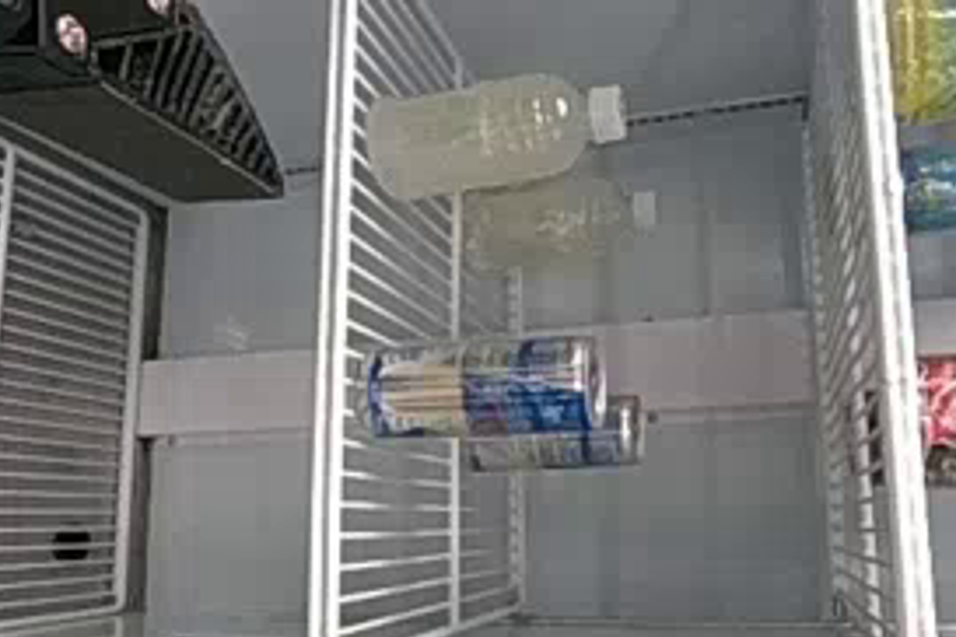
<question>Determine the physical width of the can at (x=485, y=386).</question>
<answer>approx. 5.2 cm</answer>
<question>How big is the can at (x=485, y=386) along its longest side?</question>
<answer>approx. 13.3 cm</answer>
